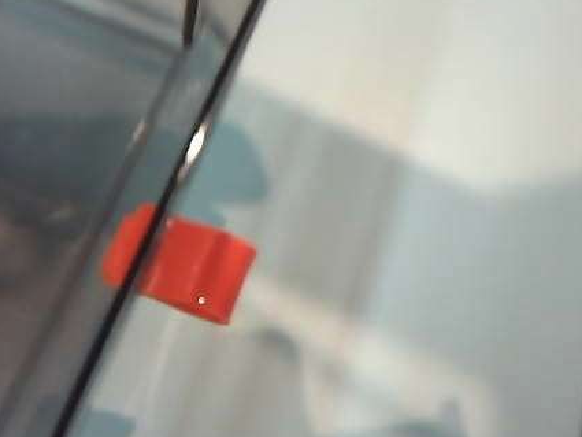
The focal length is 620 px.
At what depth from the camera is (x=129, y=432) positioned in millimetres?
173

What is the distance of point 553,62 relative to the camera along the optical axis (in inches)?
9.85

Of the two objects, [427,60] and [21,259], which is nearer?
[21,259]

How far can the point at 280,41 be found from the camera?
0.736ft

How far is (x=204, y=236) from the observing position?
11.3 cm

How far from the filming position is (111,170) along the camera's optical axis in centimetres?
19.6

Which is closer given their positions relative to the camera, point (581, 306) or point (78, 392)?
point (78, 392)

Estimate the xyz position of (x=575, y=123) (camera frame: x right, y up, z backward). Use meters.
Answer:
(0.115, 0.038, -0.242)

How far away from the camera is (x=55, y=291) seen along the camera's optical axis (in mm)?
181

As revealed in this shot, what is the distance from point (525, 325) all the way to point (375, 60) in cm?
11.0

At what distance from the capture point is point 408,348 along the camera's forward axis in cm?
19.7

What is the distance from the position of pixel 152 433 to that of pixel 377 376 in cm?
6.8

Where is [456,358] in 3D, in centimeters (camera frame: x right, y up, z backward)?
(5.4, -4.6, -19.9)

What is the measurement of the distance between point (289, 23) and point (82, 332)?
0.415 ft

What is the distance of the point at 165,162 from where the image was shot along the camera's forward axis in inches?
7.90

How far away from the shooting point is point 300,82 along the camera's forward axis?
221 millimetres

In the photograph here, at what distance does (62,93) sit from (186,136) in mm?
39

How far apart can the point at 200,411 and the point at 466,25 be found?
0.177 metres

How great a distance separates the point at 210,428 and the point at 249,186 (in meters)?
0.075

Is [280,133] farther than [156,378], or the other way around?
[280,133]

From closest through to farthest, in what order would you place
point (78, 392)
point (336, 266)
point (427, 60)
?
point (78, 392), point (336, 266), point (427, 60)

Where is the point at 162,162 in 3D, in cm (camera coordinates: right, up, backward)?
(-4.0, 1.7, -20.0)

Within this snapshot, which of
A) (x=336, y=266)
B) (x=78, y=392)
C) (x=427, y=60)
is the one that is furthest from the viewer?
(x=427, y=60)
